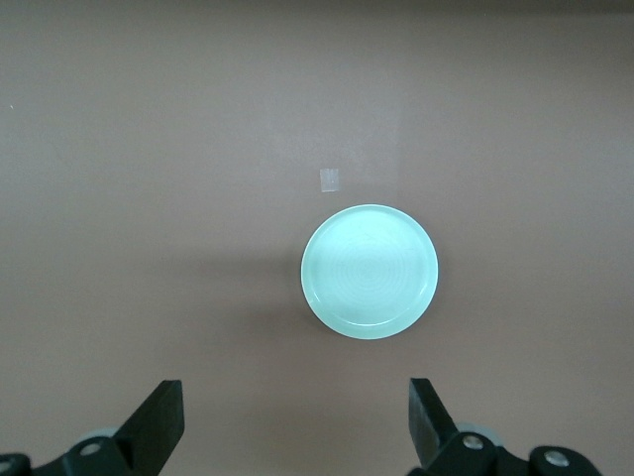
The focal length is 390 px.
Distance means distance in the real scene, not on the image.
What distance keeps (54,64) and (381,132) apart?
43.2cm

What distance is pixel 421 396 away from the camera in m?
0.132

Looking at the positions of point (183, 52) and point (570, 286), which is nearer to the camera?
point (183, 52)

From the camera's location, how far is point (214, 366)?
1.777ft

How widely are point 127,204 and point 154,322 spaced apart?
16.6 cm

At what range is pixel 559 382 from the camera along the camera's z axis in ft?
1.812

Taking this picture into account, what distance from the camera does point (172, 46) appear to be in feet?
1.609

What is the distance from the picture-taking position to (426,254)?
0.521 metres

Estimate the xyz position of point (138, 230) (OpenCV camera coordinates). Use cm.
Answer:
(-24.6, -1.6, 51.8)

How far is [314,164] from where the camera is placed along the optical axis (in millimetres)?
512

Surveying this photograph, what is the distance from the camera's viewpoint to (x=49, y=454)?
553 mm

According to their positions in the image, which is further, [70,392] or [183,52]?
[70,392]

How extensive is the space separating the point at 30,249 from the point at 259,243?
31.2 cm

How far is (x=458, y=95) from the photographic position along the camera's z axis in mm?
503

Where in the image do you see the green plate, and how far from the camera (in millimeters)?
[369, 272], 529 millimeters

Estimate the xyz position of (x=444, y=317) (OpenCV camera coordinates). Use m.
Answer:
(0.175, 0.106, 0.539)

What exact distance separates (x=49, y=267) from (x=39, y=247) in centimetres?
3.0

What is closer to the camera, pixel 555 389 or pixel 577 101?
pixel 577 101
